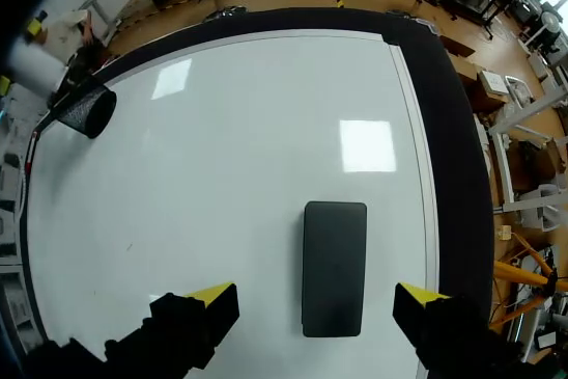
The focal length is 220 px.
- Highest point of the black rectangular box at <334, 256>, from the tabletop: 0.041 meters
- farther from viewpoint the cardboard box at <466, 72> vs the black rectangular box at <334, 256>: The cardboard box
